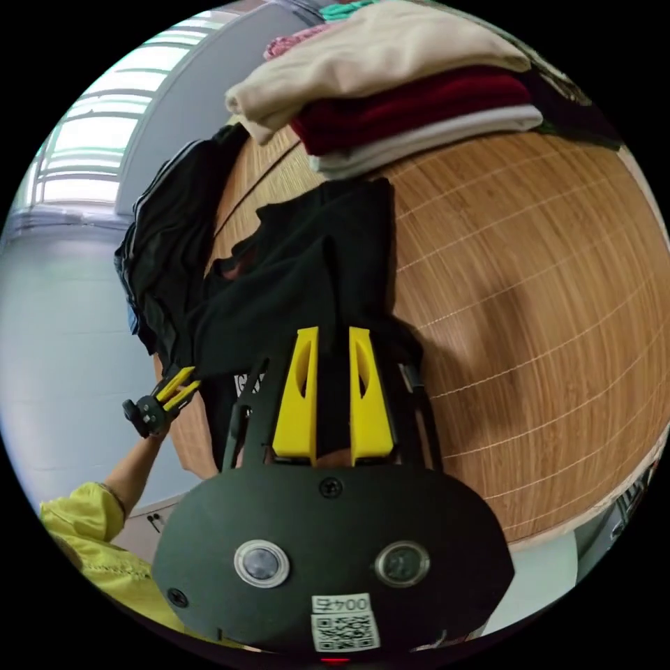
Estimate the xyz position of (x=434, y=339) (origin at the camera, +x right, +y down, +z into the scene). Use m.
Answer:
(0.091, -0.001, 0.169)

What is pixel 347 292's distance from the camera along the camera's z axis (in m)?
0.197

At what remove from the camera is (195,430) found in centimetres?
59.4

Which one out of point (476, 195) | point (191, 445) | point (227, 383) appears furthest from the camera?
point (191, 445)

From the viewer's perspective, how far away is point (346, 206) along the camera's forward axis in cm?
19.2

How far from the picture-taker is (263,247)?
0.274 meters

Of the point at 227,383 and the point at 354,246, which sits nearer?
the point at 354,246

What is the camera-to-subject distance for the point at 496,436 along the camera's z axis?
134mm

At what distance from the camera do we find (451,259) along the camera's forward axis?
0.157 meters

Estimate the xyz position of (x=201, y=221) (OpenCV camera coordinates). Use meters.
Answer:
(-0.366, -0.318, 0.388)

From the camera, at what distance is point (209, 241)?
0.412 m

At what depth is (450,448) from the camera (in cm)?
15.8

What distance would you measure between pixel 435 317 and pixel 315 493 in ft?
0.560

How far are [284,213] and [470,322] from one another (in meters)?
0.282

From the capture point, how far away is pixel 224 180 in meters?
0.396

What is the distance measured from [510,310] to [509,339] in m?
0.025

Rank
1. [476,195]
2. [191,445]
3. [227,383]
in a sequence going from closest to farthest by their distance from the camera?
[476,195] → [227,383] → [191,445]

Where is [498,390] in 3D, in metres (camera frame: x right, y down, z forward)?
(0.146, 0.046, 0.137)

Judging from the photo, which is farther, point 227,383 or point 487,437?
point 227,383

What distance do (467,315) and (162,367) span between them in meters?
1.158

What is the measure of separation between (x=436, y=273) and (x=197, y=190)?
626 millimetres

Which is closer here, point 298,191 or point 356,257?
point 356,257
